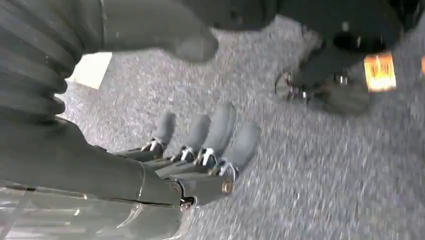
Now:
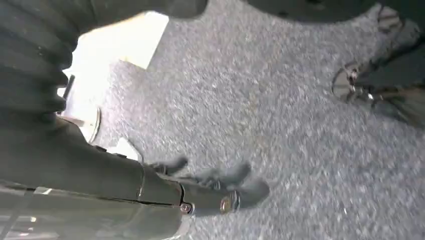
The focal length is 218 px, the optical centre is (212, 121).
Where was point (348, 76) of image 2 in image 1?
[285, 79]
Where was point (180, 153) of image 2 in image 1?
hidden
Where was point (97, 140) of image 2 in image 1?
hidden
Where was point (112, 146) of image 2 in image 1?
hidden
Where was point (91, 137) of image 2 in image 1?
hidden
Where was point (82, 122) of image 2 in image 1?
hidden
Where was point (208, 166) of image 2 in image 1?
hidden
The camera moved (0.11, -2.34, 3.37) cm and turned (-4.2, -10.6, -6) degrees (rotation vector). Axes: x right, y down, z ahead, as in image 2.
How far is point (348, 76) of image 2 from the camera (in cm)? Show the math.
Same point in image 1: (285, 79)
Lens distortion: small
Corrected for the turn = (285, 79) rotated by (4.2, 10.6, 6) degrees = (341, 69)
Disparity in x = 341 - 348 = -7 px, too small to triangulate
Estimated depth ≈ 52.1 cm
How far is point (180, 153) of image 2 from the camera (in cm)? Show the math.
Same point in image 1: hidden, so can't triangulate
Estimated depth ≈ 88.4 cm
